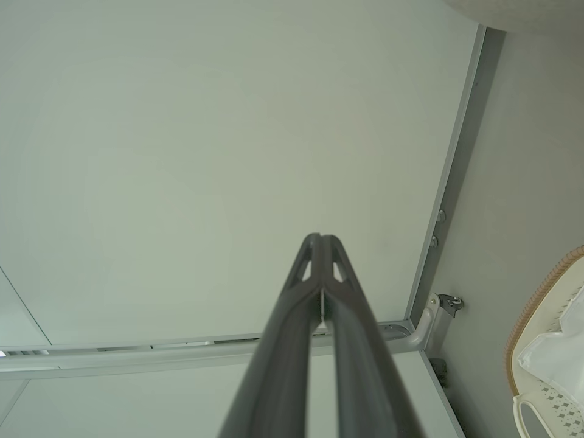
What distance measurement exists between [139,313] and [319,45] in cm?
86.7

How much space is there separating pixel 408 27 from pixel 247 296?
78.1 cm

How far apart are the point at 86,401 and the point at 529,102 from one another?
1.214 meters

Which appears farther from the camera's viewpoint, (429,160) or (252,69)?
(429,160)

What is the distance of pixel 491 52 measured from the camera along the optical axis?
0.610 m

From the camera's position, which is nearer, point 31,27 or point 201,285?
point 31,27

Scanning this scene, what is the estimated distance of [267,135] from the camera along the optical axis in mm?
672

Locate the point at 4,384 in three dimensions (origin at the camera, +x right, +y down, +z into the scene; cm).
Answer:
(-75.5, 43.6, 78.9)

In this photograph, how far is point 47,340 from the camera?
911 millimetres

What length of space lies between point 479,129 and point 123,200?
868 millimetres

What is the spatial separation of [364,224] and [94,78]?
0.682 metres

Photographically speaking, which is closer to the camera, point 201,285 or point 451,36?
point 451,36

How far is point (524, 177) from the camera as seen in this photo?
0.559 metres

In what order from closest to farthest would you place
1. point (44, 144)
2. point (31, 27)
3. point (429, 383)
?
point (31, 27) < point (44, 144) < point (429, 383)

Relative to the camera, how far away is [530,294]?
1.810 feet

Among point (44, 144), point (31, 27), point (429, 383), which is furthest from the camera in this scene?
point (429, 383)

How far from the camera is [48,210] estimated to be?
71.5 centimetres

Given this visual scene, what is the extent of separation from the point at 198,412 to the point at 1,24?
2.968 feet

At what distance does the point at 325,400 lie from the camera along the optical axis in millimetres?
753

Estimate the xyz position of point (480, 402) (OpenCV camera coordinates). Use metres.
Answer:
(0.475, 0.464, 0.710)

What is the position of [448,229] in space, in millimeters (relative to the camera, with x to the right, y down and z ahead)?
(454, 29, 835)

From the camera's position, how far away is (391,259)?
85.9 cm

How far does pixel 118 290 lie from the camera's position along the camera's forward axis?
33.69 inches
